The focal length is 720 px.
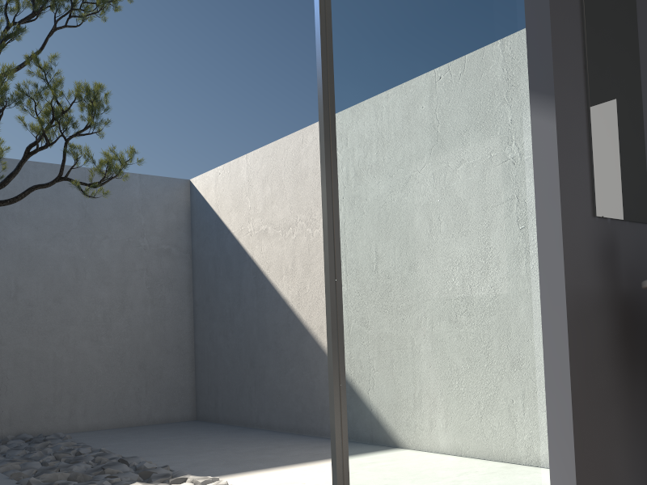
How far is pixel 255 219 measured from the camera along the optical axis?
7125mm

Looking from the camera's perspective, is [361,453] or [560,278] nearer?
[361,453]

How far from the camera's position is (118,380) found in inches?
294

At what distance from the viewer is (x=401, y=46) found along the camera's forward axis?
7.22 ft

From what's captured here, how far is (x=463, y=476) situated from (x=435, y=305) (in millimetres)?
529

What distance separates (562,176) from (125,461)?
3.78 metres

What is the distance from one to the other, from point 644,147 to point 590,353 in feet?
2.84

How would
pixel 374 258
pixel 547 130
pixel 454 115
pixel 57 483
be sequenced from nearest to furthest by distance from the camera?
pixel 374 258 → pixel 454 115 → pixel 547 130 → pixel 57 483

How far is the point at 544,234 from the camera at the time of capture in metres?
2.44

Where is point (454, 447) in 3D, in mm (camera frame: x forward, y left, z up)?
(2120, -397, -618)

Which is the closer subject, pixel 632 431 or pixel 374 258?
pixel 374 258

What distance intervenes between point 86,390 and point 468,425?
5920 millimetres

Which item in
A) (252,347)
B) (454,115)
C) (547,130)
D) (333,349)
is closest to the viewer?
(333,349)

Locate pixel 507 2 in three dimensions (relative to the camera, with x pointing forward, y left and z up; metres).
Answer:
(2.55, -0.63, 0.82)

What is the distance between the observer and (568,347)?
7.66 ft

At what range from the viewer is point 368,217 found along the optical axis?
203 centimetres

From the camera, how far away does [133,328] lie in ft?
25.1

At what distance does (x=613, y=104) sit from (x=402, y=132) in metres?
0.97

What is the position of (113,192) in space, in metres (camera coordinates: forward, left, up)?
(7.74, 2.26, 0.53)

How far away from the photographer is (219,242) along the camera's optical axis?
769 centimetres

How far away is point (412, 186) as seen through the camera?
7.07 ft

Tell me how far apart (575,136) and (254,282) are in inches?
193

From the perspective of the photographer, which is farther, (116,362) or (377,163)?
(116,362)
